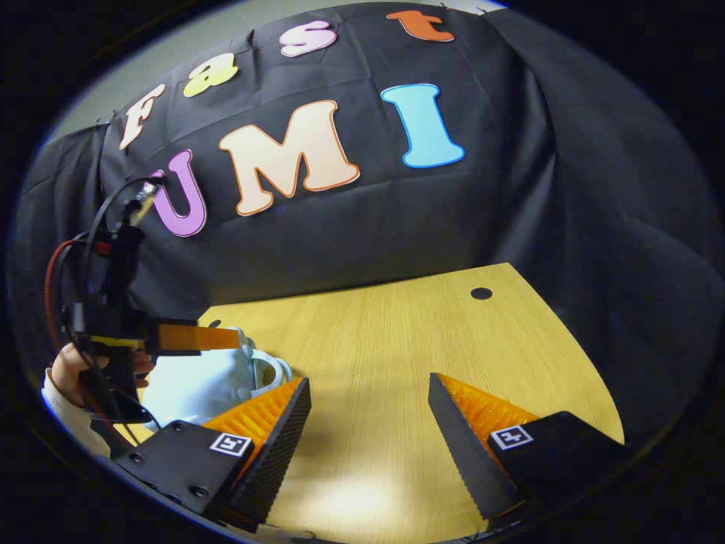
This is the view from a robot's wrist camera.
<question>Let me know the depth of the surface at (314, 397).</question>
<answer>400 mm</answer>
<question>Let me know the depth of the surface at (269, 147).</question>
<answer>566 mm</answer>
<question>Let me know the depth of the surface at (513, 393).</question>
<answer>296 mm</answer>
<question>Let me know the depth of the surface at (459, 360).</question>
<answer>407 mm</answer>
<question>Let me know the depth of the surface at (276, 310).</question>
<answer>744 mm</answer>
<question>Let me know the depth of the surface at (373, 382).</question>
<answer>409 mm</answer>
